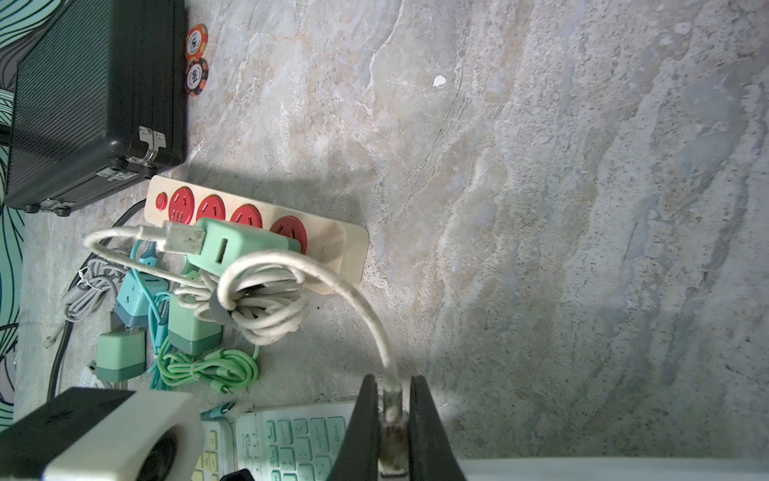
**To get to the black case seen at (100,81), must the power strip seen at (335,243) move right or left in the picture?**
left

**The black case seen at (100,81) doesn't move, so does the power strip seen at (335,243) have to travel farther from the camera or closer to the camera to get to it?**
farther

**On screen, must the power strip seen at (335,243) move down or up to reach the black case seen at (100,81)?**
up

